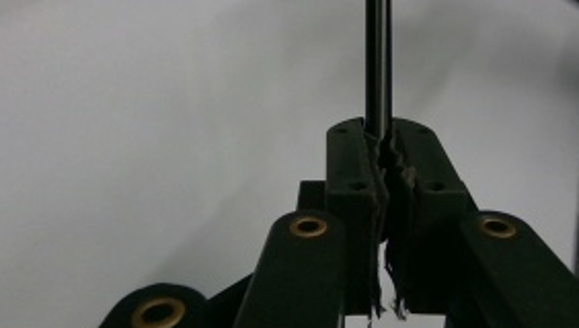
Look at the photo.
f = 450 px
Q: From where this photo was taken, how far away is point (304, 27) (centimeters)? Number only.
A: 25.9
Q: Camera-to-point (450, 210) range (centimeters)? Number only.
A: 7.4
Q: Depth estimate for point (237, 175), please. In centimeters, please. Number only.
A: 18.5
